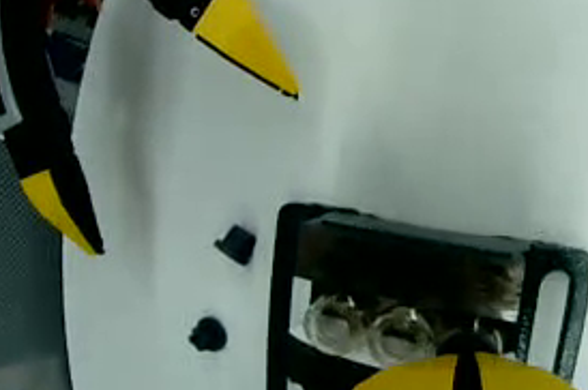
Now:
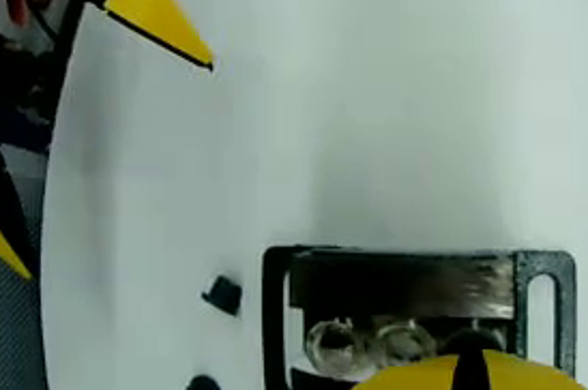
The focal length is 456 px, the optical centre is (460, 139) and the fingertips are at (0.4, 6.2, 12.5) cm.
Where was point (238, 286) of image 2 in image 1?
[252, 236]
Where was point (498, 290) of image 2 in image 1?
[506, 293]
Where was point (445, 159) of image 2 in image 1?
[477, 135]
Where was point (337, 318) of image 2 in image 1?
[340, 297]
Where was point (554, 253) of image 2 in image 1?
[575, 251]
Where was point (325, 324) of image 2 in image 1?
[326, 300]
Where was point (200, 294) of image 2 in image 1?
[214, 241]
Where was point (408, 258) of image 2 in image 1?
[422, 244]
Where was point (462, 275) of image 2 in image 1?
[473, 271]
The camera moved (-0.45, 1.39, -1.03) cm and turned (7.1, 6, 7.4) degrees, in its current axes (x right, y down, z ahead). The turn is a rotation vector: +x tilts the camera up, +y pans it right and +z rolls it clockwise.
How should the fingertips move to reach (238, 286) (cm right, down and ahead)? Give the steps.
Match in image 1: (252, 236)
Lens distortion: too large to triangulate
Depth ~ 18.1 cm
Right of the camera ~ -10.0 cm
Down from the camera ~ 6.6 cm
From the fingertips = (right, down, depth) - fingertips = (-10.0, 6.6, 18.1) - (0.4, 6.2, 12.5) = (-10.4, 0.4, 5.6) cm
Would closing now pinch that exact spot? no
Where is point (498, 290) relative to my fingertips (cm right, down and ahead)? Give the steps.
Match in image 1: (506, 293)
Lens distortion: small
With the camera's turn undone = (506, 293) rotated by (-7.1, -6, -7.4) degrees = (483, 353)
Disparity in y = 353 - 290 = 63 px
Pixels from centre = 353 - 139 = 214 px
Depth = (focal length * move down - pixels from centre * move ahead) / disparity = (456 * 1.39 - 214 * (-1.03)) / 63 = (633.84 - (-220.42)) / 63 = 854.26 / 63 = 13.6 cm
Right of the camera ~ 1.2 cm
Down from the camera ~ 4.7 cm
From the fingertips = (right, down, depth) - fingertips = (1.2, 4.7, 13.6) - (0.4, 6.2, 12.5) = (0.8, -1.5, 1.1) cm
Would closing now pinch that exact spot? maybe
